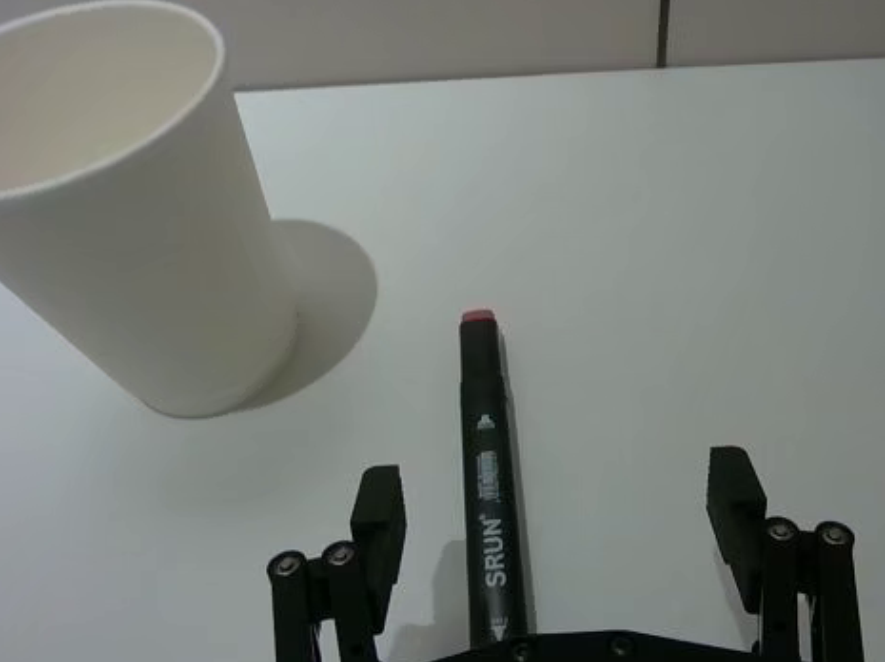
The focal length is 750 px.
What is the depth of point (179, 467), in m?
0.234
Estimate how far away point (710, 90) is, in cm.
34.7
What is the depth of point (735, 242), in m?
0.280
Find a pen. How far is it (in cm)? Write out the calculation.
Position in the image: (493, 554)
Edges: (465, 479), (512, 475)
Size in the image = sqrt((512 - 465)^2 + (479 - 475)^2) = 47 px
True size: about 1.3 cm
Depth = focal length * true size / size in the image = 750 * 1.3 / 47 = 20.7 cm
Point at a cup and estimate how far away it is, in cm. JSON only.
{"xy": [96, 179], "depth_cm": 15.9}
